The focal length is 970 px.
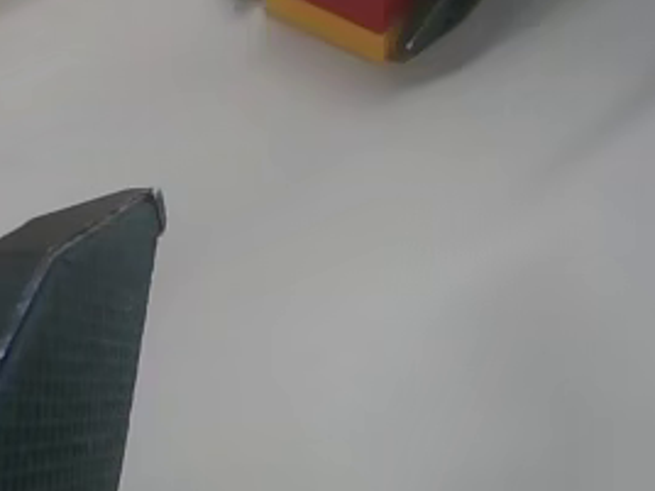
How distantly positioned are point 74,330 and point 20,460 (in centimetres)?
1.3

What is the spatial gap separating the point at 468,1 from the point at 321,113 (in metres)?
0.042

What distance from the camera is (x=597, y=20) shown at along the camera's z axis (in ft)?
0.689

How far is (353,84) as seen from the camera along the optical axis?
0.201 m

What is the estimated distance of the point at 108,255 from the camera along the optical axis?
87mm

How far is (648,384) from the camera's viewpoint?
6.61 inches

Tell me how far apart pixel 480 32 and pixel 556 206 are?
0.046 m

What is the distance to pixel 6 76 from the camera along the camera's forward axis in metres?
0.203

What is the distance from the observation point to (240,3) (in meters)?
0.211

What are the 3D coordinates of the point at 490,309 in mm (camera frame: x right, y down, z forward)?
(29, 11, 175)

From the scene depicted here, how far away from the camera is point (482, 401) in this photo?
166 mm

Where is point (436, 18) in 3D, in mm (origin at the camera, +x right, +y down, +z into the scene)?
(23, -48, 198)

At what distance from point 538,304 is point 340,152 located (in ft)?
0.161

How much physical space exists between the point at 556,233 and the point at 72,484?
0.125 m

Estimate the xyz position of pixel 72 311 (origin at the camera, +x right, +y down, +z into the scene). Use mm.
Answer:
(-20, 5, 78)

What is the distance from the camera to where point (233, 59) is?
0.204m

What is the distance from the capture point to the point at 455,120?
196 millimetres
